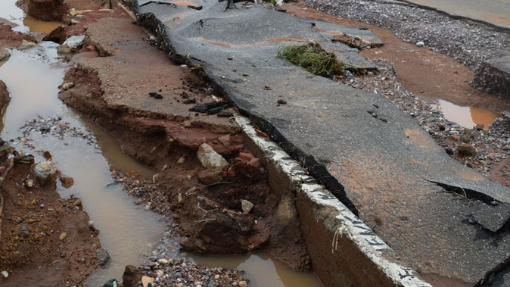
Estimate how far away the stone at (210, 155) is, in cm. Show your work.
Edges: (199, 145), (225, 167)
Real span ≈ 20.1 cm
Apparent span = sqrt((225 - 199)^2 + (167 - 145)^2) = 34 px
Focal length ≈ 510 px
Depth = focal length * real span / apparent span = 510 * 20.1 / 34 = 301.5 cm
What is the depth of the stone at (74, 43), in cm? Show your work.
Edges: (61, 44), (83, 42)
Real span ≈ 24.2 cm
Apparent span = sqrt((83 - 61)^2 + (44 - 42)^2) = 22 px
Depth = focal length * real span / apparent span = 510 * 24.2 / 22 = 561.0 cm
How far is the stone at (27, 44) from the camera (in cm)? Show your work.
Edges: (20, 44), (36, 44)
Real span ≈ 19.3 cm
Apparent span = 36 - 20 = 16 px
Depth = focal length * real span / apparent span = 510 * 19.3 / 16 = 615.2 cm
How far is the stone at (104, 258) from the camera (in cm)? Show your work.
Edges: (100, 247), (100, 266)
Real span ≈ 9.8 cm
Apparent span = 266 - 247 = 19 px
Depth = focal length * real span / apparent span = 510 * 9.8 / 19 = 263.1 cm
